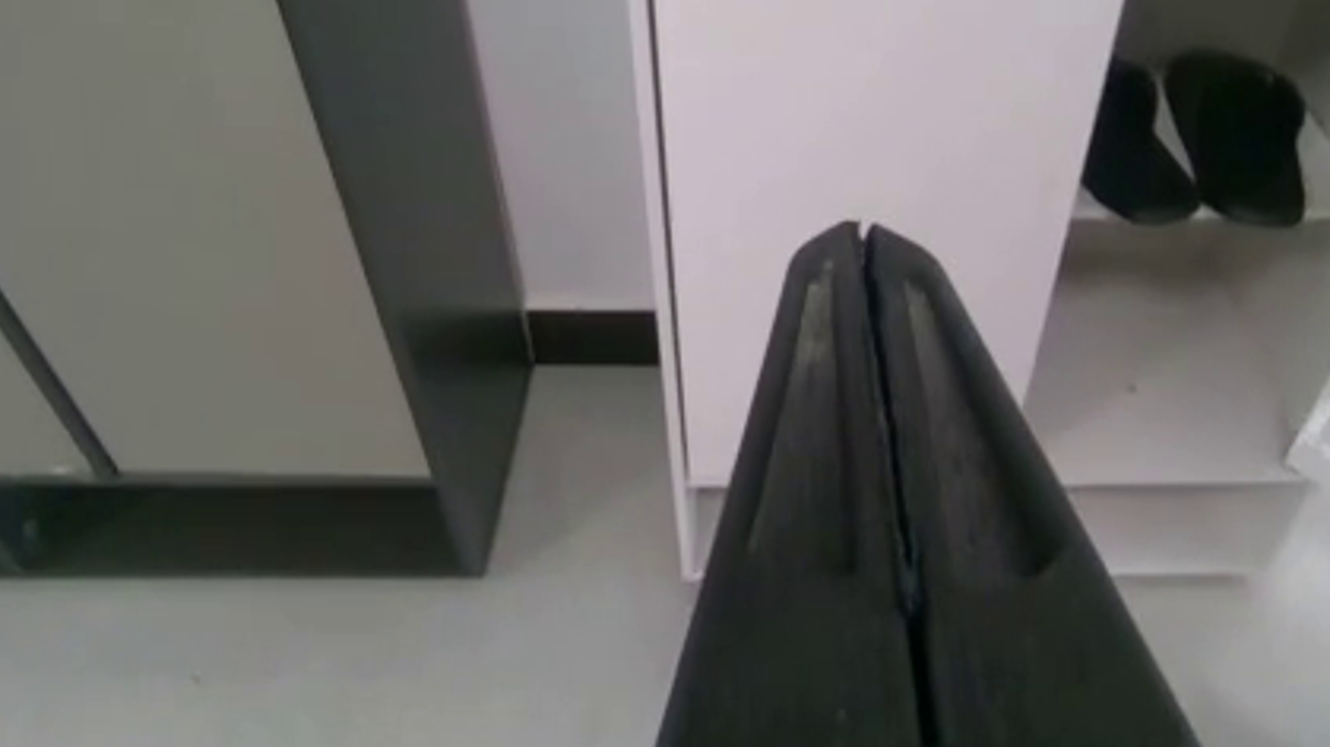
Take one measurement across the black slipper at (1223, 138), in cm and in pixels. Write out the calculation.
True size: about 8.0 cm
Opposite edges: (1183, 137), (1297, 141)
Apparent size = sqrt((1297 - 1183)^2 + (141 - 137)^2) = 114 px
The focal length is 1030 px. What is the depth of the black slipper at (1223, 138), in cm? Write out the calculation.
Depth = focal length * true size / apparent size = 1030 * 8.0 / 114 = 72.3 cm
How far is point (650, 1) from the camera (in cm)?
54.0
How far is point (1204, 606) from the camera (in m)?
0.898
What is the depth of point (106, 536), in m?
0.868
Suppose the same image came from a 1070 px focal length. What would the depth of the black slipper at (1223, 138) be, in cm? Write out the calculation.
Depth = focal length * true size / apparent size = 1070 * 8.0 / 114 = 75.1 cm
